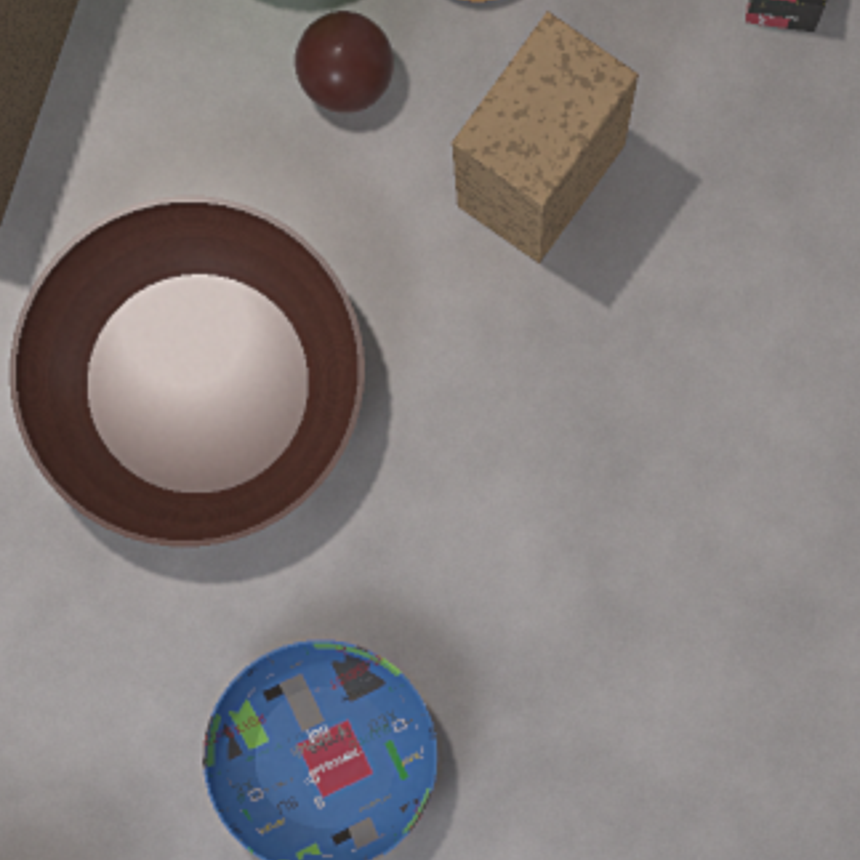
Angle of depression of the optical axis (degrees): 81
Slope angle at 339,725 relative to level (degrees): 0
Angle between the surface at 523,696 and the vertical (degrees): 90
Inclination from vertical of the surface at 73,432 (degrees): 47
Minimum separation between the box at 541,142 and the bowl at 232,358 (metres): 0.059
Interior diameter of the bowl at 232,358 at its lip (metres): 0.133
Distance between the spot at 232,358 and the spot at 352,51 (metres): 0.129
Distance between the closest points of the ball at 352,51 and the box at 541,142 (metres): 0.048
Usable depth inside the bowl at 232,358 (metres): 0.029
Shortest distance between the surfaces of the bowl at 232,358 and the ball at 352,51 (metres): 0.054
